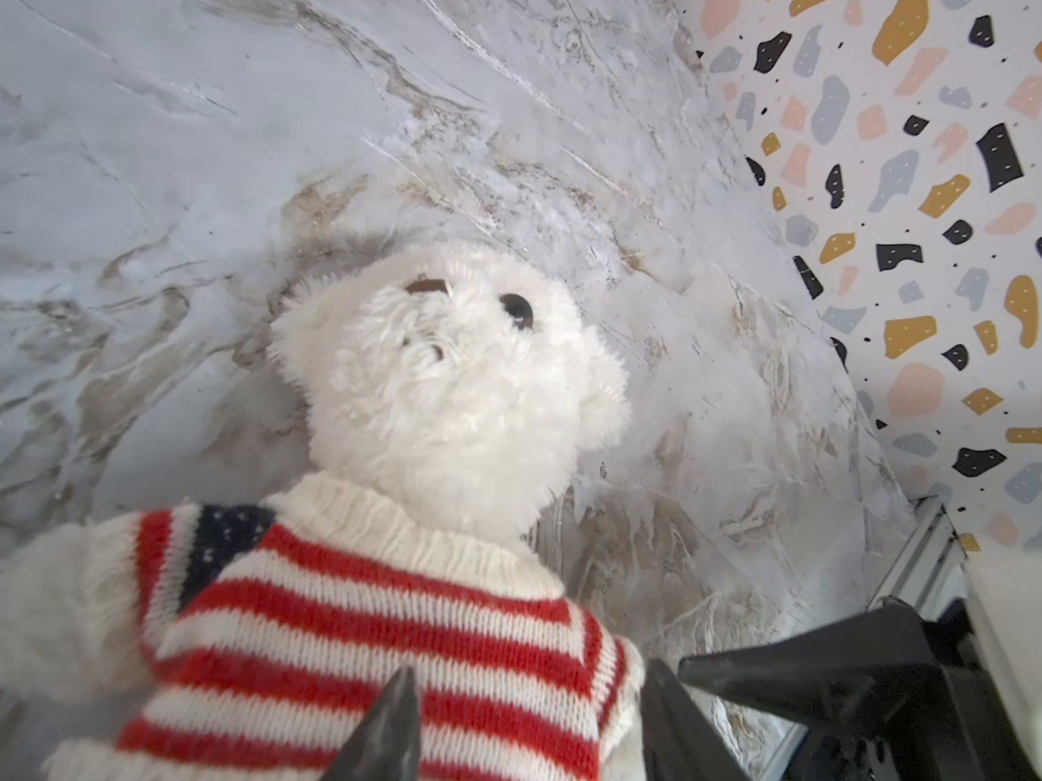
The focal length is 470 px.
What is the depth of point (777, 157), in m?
0.586
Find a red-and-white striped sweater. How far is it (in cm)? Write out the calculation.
Location: (292, 594)
Opposite edges: (141, 649), (636, 649)
Span in pixels = 636 − 141 = 495 px
Physical span ≈ 14.8 cm
Depth = focal length × physical span / span in pixels = 470 × 14.8 / 495 = 14.1 cm
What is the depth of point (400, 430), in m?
0.145
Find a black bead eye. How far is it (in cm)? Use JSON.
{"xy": [517, 307], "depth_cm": 17.1}
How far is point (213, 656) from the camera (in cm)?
11.7
